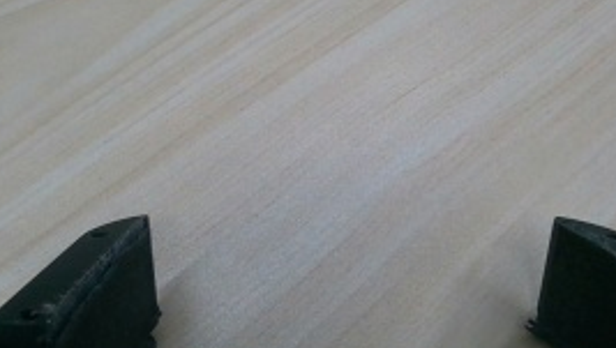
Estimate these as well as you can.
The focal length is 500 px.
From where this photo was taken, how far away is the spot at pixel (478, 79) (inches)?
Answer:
Around 5.6 inches.
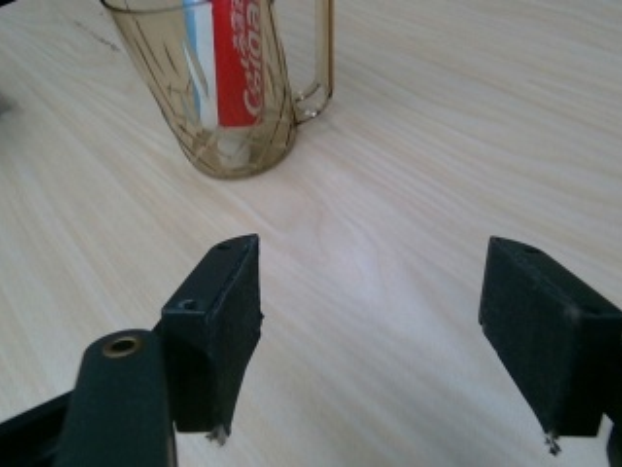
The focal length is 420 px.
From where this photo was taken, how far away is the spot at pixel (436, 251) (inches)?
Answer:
Around 8.0 inches.
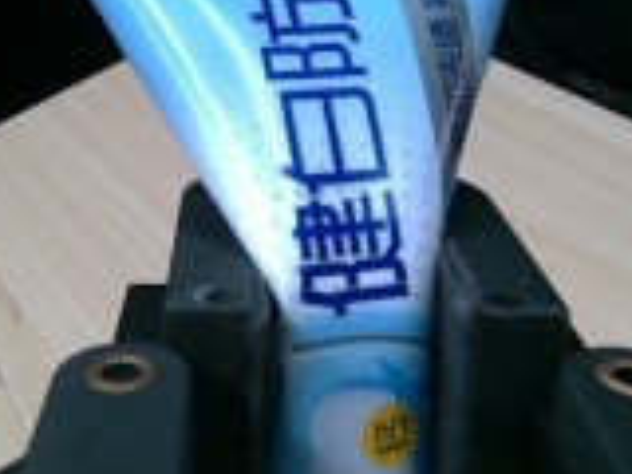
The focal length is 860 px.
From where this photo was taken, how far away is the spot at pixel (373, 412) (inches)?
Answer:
Around 3.3 inches.
